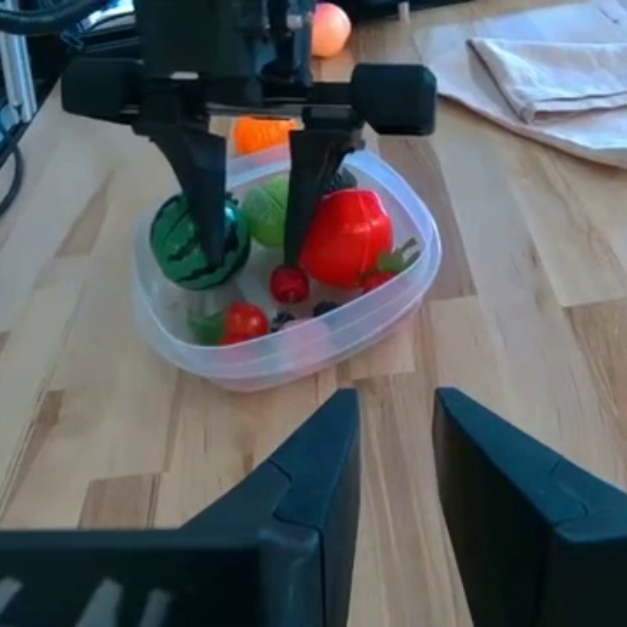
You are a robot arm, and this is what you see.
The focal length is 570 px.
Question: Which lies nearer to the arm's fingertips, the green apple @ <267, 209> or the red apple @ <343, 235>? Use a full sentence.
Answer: Of the green apple @ <267, 209> and the red apple @ <343, 235>, the manipulator's fingertips sit nearer to the red apple.

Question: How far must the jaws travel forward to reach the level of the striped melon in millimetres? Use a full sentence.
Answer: The axial distance from the jaws to the striped melon is 206 millimeters.

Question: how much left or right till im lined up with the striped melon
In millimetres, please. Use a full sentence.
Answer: The lateral offset of the striped melon from the gripper fingertips is 96 millimeters to the left.

